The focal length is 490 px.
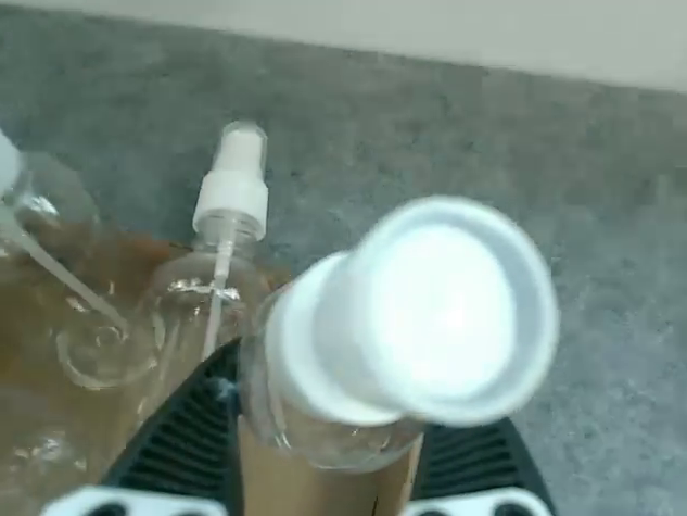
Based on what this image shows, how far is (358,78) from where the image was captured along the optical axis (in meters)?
0.274

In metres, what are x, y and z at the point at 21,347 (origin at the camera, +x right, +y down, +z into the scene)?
(-0.117, 0.032, 0.181)

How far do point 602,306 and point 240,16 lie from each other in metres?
0.246

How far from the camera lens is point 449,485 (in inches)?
3.15

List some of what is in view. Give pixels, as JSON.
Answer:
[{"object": "clear bottle", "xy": [398, 324]}]

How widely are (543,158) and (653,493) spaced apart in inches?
6.34

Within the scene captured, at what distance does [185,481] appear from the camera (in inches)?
3.09

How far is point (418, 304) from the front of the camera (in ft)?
0.180

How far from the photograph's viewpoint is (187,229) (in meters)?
0.217

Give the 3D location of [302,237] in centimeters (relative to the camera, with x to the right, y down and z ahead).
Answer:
(-1.8, -0.9, 21.9)

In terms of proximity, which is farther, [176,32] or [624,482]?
[176,32]

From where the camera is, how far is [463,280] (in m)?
0.057

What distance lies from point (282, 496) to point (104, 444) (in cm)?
6.3

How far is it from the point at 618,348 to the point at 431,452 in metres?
0.155

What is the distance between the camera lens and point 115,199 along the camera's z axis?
0.221m

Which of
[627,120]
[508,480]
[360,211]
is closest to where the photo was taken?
[508,480]

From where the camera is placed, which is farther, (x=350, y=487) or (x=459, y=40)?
(x=459, y=40)

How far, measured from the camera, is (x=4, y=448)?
0.166m
